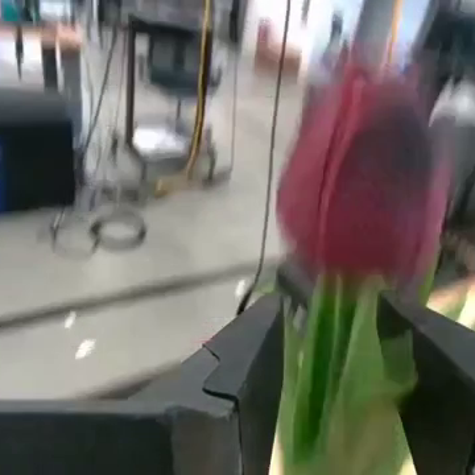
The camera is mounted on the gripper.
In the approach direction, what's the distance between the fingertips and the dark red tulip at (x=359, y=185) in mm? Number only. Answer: 8
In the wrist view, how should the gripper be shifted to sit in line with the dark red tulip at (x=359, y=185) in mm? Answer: 7 right, 32 up
